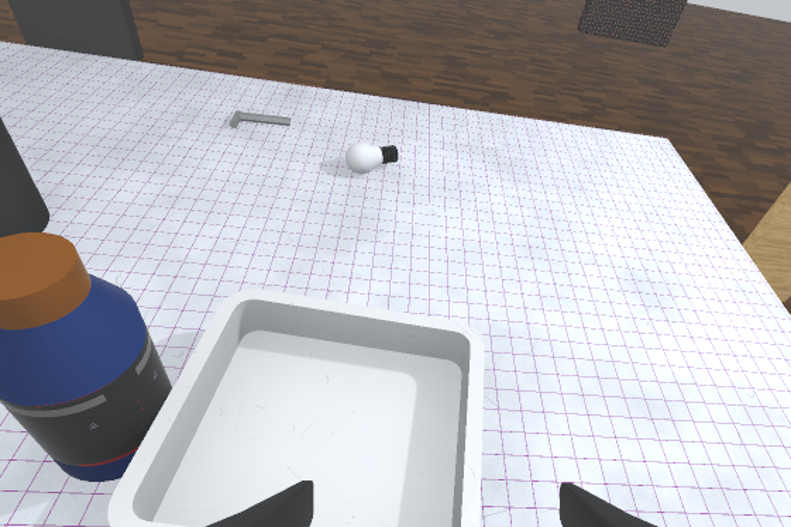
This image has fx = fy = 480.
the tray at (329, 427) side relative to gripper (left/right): left
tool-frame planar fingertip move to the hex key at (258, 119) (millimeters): left: 155, up: 186
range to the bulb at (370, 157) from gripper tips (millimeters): 288
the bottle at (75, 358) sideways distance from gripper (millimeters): left: 117
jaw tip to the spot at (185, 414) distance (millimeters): 125
